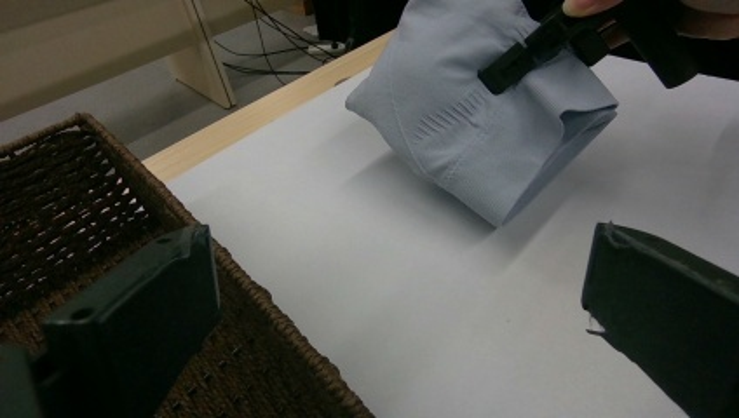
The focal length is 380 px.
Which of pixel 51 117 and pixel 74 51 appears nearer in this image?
pixel 74 51

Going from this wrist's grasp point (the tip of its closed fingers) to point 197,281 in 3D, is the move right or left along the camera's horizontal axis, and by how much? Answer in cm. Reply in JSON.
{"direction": "left", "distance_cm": 4.4}

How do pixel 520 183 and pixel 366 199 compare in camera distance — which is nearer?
pixel 520 183

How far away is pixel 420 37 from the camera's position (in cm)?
31.8

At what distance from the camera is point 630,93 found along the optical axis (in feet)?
1.52

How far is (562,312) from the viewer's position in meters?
0.28

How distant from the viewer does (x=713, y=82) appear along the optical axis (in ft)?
1.53

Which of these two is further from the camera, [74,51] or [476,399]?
[74,51]

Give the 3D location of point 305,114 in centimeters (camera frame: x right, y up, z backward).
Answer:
(-8.2, 12.2, -48.5)

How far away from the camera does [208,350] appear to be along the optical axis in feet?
0.90

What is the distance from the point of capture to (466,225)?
1.121ft

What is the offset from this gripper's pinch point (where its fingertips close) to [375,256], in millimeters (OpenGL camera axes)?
(-5, -33, -212)

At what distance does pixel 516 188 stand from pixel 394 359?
0.16 metres

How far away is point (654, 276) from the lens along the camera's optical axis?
0.225ft

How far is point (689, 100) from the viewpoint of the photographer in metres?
0.44

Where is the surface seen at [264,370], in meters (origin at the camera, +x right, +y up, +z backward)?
(-0.074, -0.112, -0.263)

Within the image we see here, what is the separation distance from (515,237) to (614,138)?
18.8 cm

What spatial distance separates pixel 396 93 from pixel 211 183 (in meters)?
0.22

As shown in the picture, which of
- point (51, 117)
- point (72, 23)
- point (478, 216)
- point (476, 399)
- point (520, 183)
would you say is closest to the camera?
point (476, 399)

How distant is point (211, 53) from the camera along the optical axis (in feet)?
4.91

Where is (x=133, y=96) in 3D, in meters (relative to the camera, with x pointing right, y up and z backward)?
(-1.146, 0.547, -1.819)

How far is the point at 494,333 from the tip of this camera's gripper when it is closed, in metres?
0.20

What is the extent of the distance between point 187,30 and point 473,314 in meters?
1.54

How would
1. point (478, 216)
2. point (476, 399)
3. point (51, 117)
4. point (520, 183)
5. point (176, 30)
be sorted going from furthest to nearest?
point (51, 117), point (176, 30), point (478, 216), point (520, 183), point (476, 399)

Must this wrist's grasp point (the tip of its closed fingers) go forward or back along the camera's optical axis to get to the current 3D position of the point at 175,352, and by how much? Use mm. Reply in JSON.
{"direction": "back", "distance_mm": 44}

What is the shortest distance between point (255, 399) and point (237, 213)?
0.590 feet
